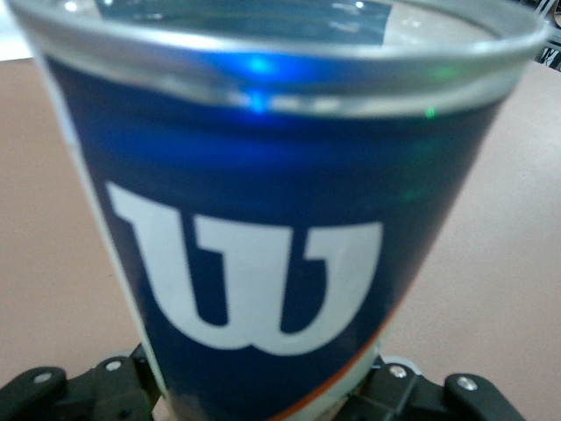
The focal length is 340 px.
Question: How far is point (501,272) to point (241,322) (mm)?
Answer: 319 millimeters or so.

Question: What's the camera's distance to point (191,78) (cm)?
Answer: Its depth is about 6.3 centimeters.

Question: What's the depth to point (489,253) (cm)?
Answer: Close to 32.3 centimeters.

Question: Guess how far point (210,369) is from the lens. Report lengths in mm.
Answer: Looks like 76 millimeters.

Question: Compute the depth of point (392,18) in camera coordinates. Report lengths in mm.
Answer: About 225 millimeters.

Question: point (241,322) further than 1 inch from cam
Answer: yes

